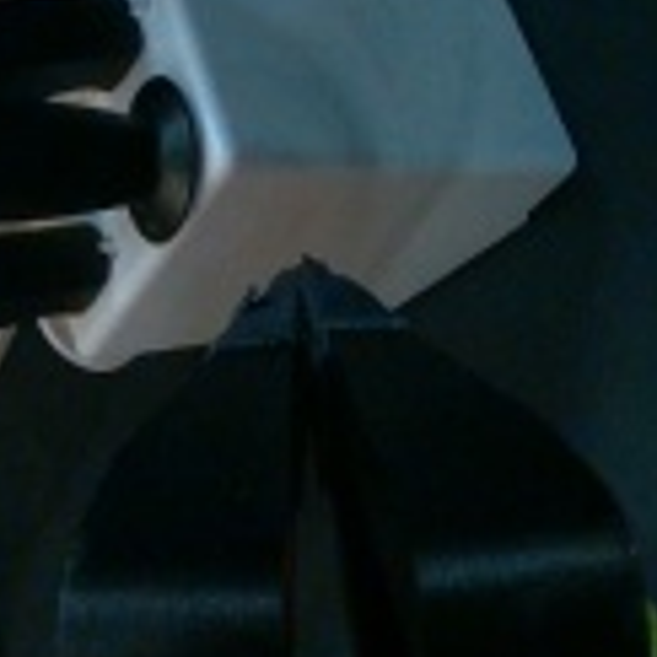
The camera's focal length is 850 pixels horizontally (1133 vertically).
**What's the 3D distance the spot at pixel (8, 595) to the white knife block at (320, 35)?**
Roughly 7.9 inches

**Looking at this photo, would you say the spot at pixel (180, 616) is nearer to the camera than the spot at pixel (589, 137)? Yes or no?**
Yes

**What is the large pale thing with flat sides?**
A block with black handles in it

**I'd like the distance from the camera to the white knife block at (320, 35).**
Roughly 7.3 inches

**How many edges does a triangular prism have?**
Nine edges

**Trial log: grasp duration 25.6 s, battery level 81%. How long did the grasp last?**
The grasp lasted 25.6 s.

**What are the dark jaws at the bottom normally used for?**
Gripping objects

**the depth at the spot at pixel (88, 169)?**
Roughly 5.7 inches

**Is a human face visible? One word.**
No

